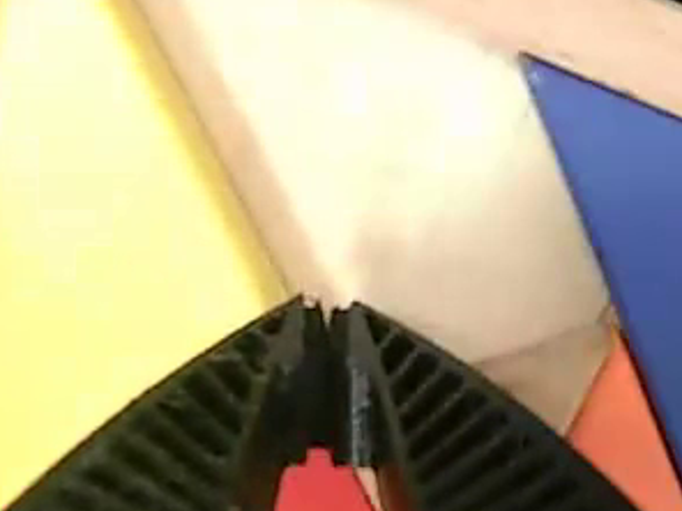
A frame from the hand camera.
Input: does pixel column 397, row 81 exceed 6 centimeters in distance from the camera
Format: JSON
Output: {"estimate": true}
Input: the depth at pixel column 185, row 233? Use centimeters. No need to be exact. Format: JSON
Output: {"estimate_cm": 12}
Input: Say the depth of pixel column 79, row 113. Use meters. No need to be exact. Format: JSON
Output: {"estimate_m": 0.12}
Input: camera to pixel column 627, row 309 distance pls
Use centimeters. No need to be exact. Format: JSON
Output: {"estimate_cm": 12}
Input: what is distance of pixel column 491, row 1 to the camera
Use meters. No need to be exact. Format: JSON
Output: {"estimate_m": 0.11}
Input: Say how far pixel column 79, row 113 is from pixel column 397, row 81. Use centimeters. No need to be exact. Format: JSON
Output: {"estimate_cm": 4}
